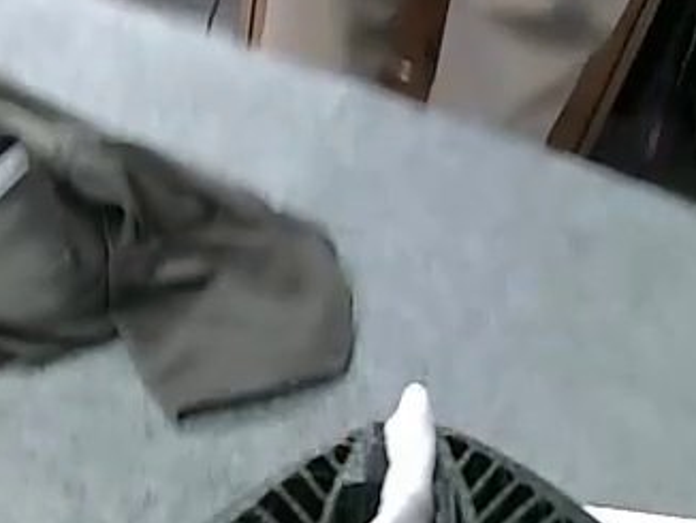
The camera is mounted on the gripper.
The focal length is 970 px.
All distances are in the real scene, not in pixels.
Now find how far the spot at pixel (x=167, y=90) is from the spot at pixel (x=502, y=5). A rough figure will do.
It comes to 35 centimeters.
How much distance lies between the spot at pixel (x=445, y=165) and the spot at pixel (x=596, y=9), point to point? A rough figure will do.
Estimated: 32 centimeters.
What distance separates the spot at pixel (x=596, y=9) from the camera? A rough figure will do.
It's 78 centimeters away.
Find the distance between the spot at pixel (x=502, y=5) and the camera. A rough figure will do.
The spot at pixel (x=502, y=5) sits about 80 centimeters away.
